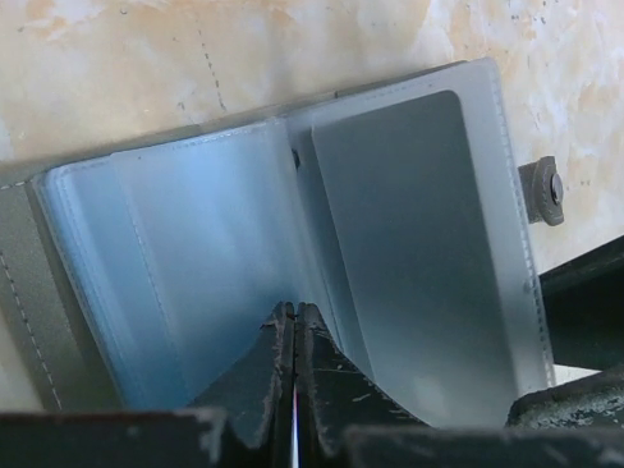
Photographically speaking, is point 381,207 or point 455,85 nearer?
point 455,85

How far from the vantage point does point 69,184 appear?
11.9cm

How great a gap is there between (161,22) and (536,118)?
163 millimetres

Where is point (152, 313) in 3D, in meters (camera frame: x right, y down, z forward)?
(-0.037, 0.019, 0.128)

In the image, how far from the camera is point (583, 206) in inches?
10.09

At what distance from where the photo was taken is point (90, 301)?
0.394 feet

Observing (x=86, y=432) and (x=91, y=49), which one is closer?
(x=86, y=432)

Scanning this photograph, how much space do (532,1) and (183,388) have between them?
0.210 m

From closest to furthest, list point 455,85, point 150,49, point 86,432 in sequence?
1. point 86,432
2. point 455,85
3. point 150,49

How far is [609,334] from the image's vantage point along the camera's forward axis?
0.129 meters

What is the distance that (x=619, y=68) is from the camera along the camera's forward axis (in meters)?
0.279

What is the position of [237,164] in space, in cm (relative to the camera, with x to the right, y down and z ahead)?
(-1.9, -1.8, 14.2)

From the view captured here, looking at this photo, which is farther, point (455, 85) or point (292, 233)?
point (292, 233)

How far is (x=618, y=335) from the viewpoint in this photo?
0.129m

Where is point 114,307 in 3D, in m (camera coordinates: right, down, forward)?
(-0.045, 0.017, 0.123)

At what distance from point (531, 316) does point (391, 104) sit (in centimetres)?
5.7

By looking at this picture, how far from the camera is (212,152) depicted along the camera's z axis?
13.9 centimetres

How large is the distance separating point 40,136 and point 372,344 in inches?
3.91

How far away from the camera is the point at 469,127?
0.378ft

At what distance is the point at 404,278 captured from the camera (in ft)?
0.454

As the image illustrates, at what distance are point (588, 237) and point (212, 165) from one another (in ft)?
0.643

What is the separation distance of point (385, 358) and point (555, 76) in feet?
0.533

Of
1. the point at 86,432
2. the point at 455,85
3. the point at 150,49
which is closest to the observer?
the point at 86,432
